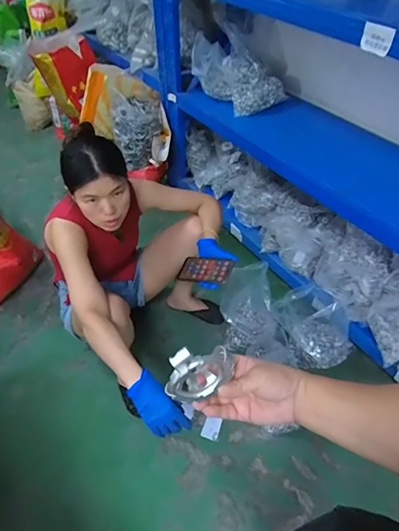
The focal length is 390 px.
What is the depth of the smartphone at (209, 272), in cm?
109.5
